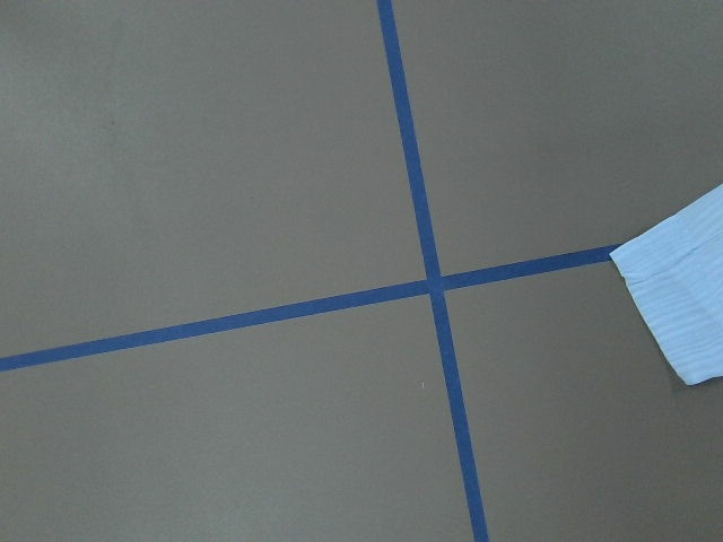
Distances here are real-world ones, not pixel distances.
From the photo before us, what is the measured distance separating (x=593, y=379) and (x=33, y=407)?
406 millimetres

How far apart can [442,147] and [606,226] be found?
12.2 centimetres

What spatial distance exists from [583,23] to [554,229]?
13.9 cm

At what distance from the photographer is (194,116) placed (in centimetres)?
37.8

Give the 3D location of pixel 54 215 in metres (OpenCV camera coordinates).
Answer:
(-0.228, -0.044, 0.390)

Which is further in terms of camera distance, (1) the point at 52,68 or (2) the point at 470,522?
(1) the point at 52,68

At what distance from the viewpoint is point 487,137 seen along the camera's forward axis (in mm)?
358

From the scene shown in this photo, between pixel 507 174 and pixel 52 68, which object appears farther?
pixel 52 68

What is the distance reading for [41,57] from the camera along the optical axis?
389 mm

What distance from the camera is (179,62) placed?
37.9 cm

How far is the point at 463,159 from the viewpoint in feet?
1.18

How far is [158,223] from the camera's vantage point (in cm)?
38.2

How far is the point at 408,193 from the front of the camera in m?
0.36

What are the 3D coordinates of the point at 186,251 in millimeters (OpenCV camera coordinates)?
(-127, -17, 380)

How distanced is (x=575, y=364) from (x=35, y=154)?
0.42m

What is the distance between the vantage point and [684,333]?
345 mm

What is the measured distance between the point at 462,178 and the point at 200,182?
0.611 feet

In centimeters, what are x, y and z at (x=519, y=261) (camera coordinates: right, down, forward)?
(10.7, -0.9, 35.7)

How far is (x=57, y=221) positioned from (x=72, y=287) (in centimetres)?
5.0

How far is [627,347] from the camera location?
0.35 m

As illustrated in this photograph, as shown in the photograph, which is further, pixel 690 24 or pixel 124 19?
pixel 124 19
